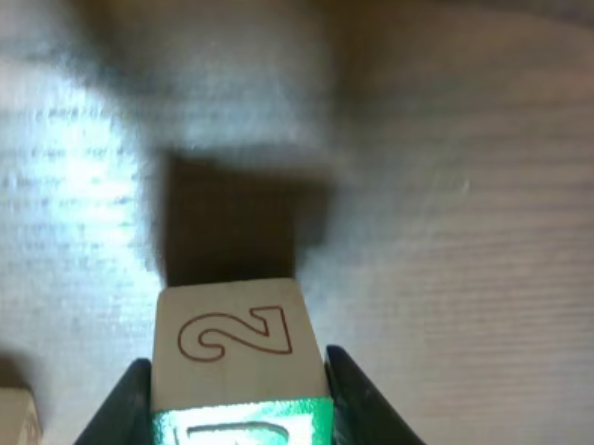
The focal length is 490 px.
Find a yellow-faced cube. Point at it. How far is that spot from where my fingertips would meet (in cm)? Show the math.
Where the fingertips would meet: at (225, 394), depth ~ 9.5 cm
Yellow-faced cube: at (241, 408), depth ~ 8.0 cm
Ahead = object depth - fingertip depth = 8.0 - 9.5 = -1.5 cm
Right of the fingertips ~ 0.3 cm
Down from the fingertips ~ -0.3 cm
Straight-line distance = sqrt(ahead**2 + right**2 + down**2) = sqrt((-1.5)**2 + 0.3**2 + (-0.3)**2) = 1.6 cm
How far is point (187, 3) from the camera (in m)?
0.071
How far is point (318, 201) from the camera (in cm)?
9.6
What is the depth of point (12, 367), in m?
0.126
